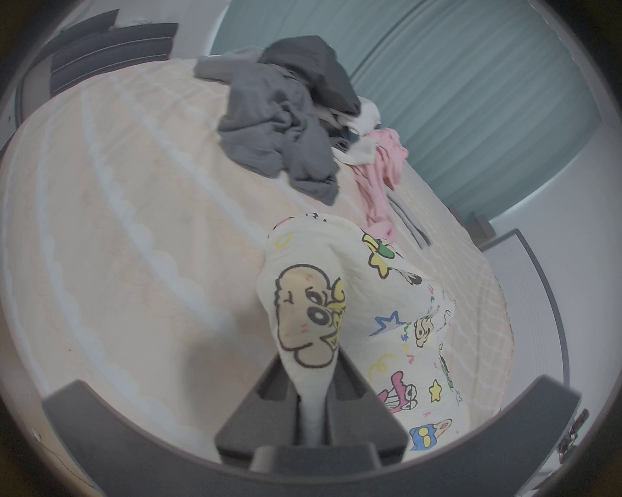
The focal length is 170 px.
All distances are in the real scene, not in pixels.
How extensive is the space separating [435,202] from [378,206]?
829mm

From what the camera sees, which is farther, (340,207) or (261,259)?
(340,207)

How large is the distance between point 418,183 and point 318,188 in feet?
2.669

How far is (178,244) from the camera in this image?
10.7 centimetres

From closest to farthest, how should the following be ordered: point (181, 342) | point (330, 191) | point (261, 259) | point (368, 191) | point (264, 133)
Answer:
point (181, 342)
point (261, 259)
point (264, 133)
point (330, 191)
point (368, 191)

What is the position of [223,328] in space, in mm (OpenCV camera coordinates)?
(-60, 55, 101)

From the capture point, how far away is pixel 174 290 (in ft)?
0.307

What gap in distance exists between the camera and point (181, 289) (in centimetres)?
9.7

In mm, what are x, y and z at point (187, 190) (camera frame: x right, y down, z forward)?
(-113, -53, 128)

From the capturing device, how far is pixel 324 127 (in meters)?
0.315

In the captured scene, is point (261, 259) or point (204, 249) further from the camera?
point (261, 259)

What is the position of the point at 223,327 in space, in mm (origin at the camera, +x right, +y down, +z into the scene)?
(-60, 55, 101)

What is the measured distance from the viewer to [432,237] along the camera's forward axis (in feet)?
1.470

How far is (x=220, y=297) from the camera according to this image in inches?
4.29

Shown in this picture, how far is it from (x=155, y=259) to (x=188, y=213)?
4.7 cm

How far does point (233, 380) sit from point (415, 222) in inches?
17.47

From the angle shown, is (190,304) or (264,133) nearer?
(190,304)

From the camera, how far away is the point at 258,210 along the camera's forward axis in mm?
161

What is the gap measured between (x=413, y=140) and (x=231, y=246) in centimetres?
151.5

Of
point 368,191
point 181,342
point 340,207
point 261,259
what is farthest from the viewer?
point 368,191

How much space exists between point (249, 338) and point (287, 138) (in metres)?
0.209

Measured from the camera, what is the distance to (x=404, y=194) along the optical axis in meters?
0.469

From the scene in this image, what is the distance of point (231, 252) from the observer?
0.128m
